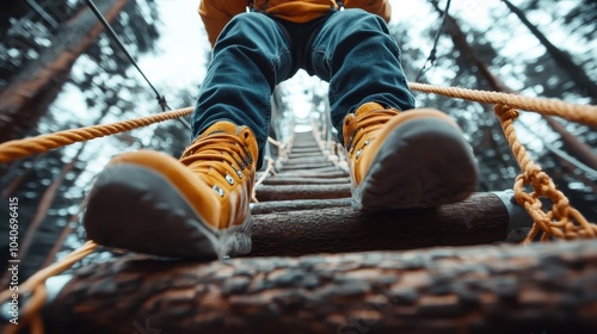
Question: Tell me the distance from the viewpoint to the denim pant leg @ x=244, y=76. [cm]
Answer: Its depth is about 103.4 cm.

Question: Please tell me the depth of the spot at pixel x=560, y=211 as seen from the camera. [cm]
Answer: 71.8 cm from the camera.

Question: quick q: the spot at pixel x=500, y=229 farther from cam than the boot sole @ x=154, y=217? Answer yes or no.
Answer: yes

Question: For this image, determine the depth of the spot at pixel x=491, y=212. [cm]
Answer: I'd say 91.0 cm.

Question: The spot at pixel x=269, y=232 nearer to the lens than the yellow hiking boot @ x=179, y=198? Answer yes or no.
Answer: no

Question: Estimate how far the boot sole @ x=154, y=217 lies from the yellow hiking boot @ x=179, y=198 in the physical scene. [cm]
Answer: ~4.0 cm

